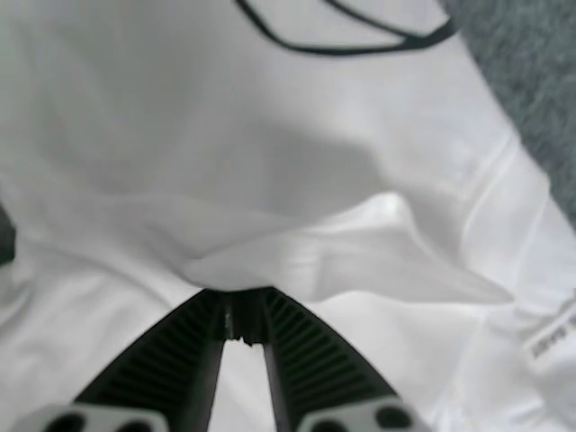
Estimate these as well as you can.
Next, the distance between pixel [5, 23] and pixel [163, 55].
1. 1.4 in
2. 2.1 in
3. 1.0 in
2
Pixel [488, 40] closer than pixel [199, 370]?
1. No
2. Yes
1
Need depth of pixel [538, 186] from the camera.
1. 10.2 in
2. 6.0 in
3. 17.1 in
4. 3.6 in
2
